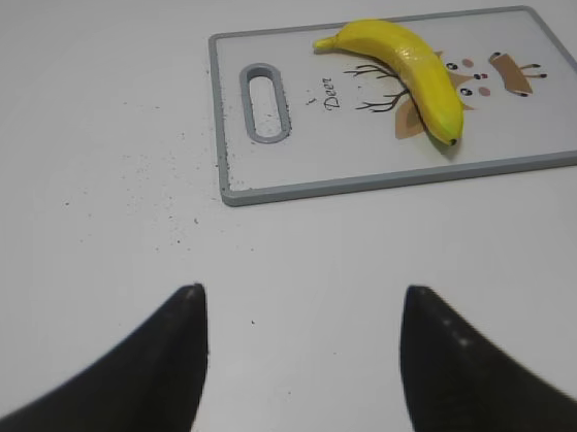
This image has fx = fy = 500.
1. Range to pixel 390,134? Round it. Tell me briefly.
0.44m from the camera.
2. Which is nearer in depth, pixel 204,68 or pixel 288,235? Tell me briefly.
Going with pixel 288,235.
3. Which object has the greater depth, pixel 351,26 or pixel 439,235? Answer in a sentence.
Pixel 351,26 is deeper.
4. Pixel 46,184: less than 0.33m from camera?
Nope
5. Check whether the distance from the camera to pixel 293,357 exceeds 0.2m.
Yep
6. how far apart pixel 390,134 and pixel 293,357
Round it. Answer in a sentence.
That's roughly 0.21m.
7. Estimate the distance that separates pixel 439,235 and pixel 204,68. Round it. Tell me briefly.
Estimated: 0.29m.
